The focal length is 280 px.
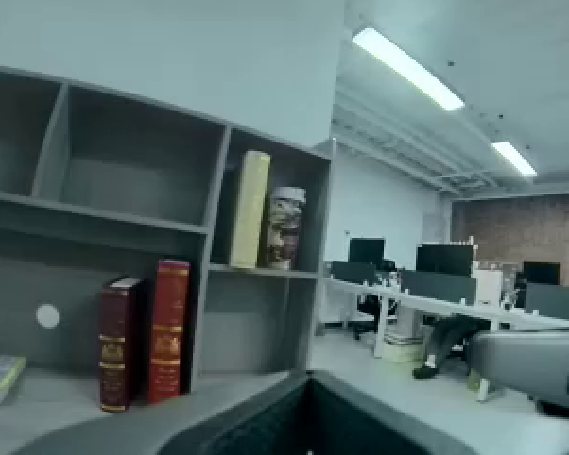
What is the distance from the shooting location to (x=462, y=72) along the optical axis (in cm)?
205.7

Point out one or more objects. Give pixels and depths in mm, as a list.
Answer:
- red books (169,335): 442 mm

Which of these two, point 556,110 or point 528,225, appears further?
point 528,225

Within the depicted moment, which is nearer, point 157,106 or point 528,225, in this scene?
point 157,106

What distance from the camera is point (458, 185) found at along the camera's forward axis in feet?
14.55

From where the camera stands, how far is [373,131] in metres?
3.51

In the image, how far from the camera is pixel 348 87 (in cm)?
268.8

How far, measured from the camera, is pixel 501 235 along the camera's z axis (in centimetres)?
393.4

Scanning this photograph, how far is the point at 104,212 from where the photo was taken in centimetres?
44.0

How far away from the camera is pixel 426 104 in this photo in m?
2.68

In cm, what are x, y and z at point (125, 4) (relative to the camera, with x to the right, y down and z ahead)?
(-39.4, -53.6, 54.9)

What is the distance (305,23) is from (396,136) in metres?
3.14

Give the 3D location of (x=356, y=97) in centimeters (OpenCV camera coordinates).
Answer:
(72.8, -136.6, 275.4)

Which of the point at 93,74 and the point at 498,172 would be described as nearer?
the point at 93,74

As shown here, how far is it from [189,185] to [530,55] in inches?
104.83

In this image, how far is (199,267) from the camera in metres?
0.52

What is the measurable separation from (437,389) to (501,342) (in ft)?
7.80

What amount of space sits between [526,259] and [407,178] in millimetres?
2361
